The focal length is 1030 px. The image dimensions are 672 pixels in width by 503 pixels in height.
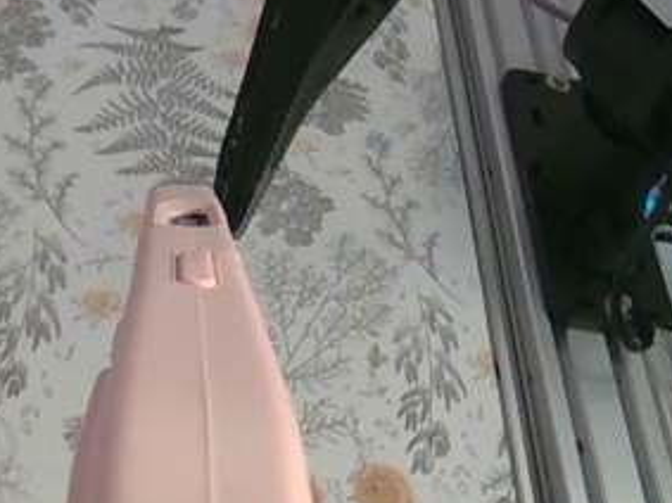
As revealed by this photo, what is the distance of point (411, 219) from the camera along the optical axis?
0.596 meters

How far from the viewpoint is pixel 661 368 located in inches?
22.61

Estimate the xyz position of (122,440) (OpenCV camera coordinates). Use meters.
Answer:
(-0.015, 0.013, 0.071)

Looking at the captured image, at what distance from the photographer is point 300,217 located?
572 millimetres

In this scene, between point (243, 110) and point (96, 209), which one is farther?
point (96, 209)

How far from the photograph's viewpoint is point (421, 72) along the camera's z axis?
2.250 ft

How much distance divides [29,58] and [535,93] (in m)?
0.320

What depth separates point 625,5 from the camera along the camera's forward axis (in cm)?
53.9

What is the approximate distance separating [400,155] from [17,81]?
0.229m

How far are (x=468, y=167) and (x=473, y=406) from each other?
171 mm

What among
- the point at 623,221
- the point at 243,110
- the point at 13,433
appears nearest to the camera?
the point at 243,110

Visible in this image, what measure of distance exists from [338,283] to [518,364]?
0.333ft

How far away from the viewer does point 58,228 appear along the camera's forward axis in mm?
515

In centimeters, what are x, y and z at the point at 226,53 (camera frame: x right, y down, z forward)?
(-7.0, -12.4, 64.2)

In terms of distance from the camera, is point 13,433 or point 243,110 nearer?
point 243,110

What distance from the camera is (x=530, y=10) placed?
761 millimetres

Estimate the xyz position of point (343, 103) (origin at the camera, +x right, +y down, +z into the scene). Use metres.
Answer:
(0.002, -0.091, 0.642)

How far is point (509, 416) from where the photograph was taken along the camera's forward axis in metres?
0.532

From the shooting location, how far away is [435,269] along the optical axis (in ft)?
1.898

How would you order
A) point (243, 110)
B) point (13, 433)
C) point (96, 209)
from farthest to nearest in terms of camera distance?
point (96, 209), point (13, 433), point (243, 110)

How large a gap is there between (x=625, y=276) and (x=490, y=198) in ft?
0.284

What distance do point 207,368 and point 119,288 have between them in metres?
0.438
